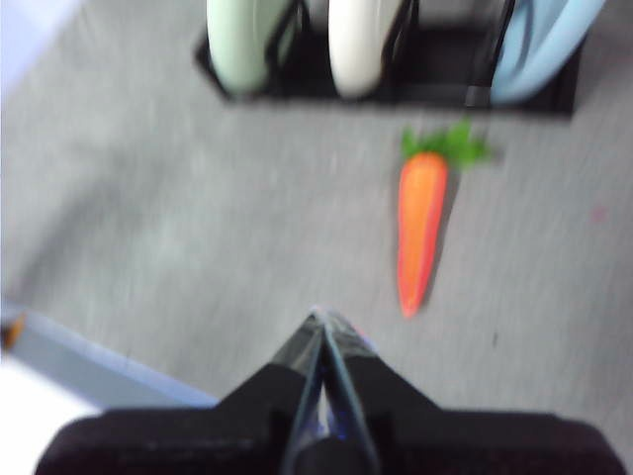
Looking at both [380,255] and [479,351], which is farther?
[380,255]

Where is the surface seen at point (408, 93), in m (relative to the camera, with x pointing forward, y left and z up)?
(0.458, -0.087, 0.146)

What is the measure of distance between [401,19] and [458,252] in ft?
0.764

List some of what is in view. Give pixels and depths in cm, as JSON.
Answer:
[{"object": "carrot", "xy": [422, 223], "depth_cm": 38.0}]

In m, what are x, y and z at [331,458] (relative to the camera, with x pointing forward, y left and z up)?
(0.083, -0.001, -0.041)

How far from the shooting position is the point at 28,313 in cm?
52.8

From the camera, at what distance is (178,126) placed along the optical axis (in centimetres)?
58.8

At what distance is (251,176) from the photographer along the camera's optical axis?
504mm

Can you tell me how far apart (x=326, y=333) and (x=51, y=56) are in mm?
899

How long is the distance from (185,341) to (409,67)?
14.52 inches

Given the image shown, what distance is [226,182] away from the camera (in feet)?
1.683

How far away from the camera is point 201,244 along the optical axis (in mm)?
485

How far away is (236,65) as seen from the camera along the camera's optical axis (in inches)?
18.52

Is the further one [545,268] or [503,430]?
[545,268]

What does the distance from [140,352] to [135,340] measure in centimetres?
1.5

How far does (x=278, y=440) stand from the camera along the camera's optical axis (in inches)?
2.51

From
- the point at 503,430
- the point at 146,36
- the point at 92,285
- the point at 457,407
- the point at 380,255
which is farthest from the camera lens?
the point at 146,36

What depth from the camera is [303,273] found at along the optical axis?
42.7 cm
